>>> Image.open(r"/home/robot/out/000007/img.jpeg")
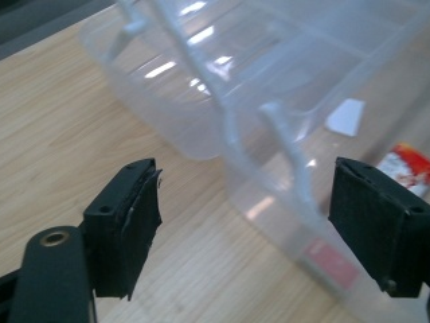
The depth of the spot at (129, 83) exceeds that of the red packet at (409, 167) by 10.8 cm.
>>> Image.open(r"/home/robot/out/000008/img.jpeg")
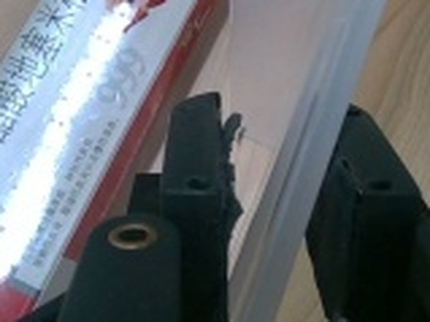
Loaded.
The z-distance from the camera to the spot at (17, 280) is 15.0 cm.
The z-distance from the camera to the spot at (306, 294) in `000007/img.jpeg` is 22.7 cm.
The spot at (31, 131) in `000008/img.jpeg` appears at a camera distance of 15.7 cm.
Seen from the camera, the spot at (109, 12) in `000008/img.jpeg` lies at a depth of 16.5 cm.
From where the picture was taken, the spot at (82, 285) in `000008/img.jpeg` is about 6.6 cm away.
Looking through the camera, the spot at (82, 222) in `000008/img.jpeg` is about 15.5 cm away.
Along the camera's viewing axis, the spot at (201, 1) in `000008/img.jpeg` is 17.0 cm out.
